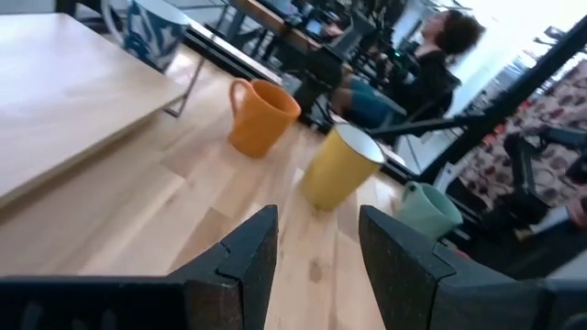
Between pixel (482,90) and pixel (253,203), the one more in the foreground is pixel (253,203).
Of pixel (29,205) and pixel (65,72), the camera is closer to pixel (29,205).
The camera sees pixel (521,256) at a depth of 229.2 cm.
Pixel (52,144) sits 25.0 cm from the camera.
